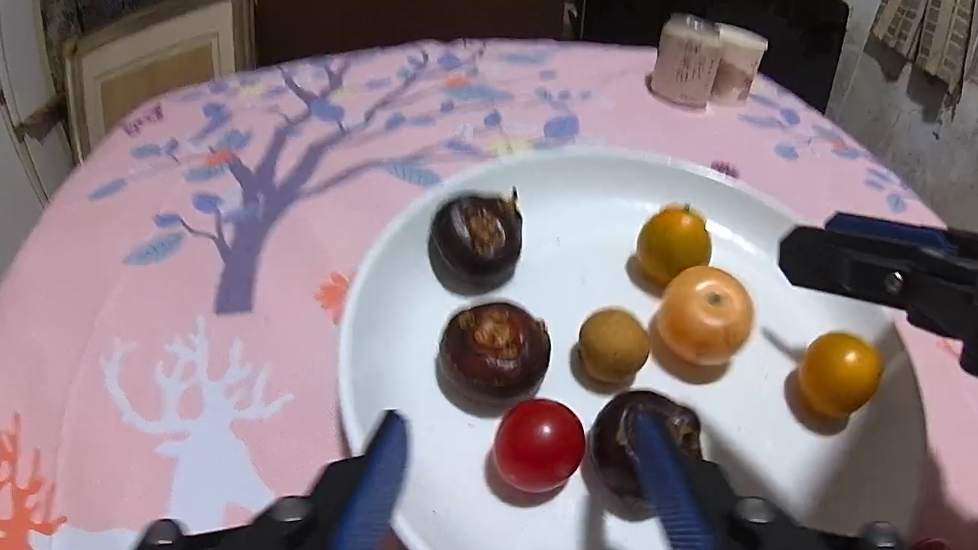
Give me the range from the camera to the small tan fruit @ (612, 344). 16.7 centimetres
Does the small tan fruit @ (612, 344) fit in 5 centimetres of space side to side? Yep
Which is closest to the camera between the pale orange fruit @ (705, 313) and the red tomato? The red tomato
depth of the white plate 25.6 centimetres
